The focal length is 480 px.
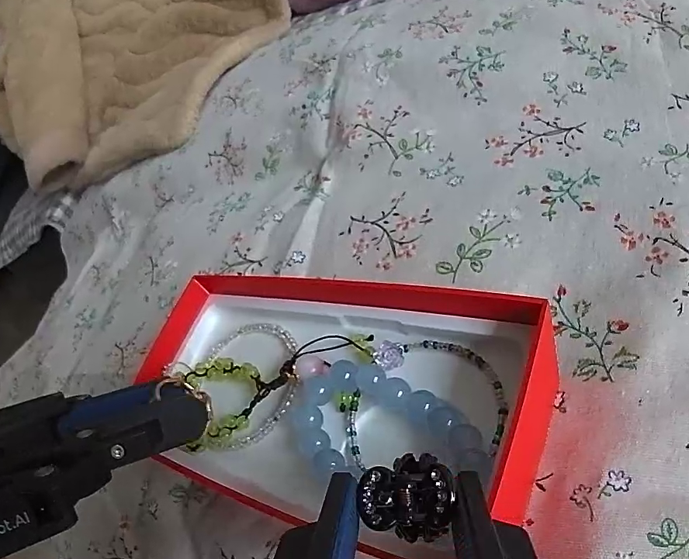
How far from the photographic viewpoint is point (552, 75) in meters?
0.27

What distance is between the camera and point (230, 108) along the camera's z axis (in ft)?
1.49

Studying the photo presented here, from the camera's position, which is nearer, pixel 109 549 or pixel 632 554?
pixel 632 554

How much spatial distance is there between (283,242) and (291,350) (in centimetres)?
11.8

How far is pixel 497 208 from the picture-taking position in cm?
24.1

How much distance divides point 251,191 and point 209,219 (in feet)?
0.13

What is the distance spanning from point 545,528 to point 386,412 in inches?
2.87

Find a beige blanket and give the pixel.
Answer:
(136, 22)

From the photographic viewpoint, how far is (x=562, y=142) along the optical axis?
0.25 metres

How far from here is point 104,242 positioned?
0.56 meters

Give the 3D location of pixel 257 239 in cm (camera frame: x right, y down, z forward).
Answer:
(-5.9, -2.8, 32.1)

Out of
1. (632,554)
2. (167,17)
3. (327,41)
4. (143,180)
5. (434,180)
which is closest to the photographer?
(632,554)

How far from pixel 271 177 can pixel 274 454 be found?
0.845 ft

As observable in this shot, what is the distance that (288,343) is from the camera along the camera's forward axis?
210mm

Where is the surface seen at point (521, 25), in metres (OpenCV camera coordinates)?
(0.118, -0.191, 0.296)

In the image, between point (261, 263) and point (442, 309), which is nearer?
point (442, 309)

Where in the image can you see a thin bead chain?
(486, 369)

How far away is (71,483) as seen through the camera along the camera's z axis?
4.64 inches

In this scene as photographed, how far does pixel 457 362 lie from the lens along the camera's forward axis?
16.4cm
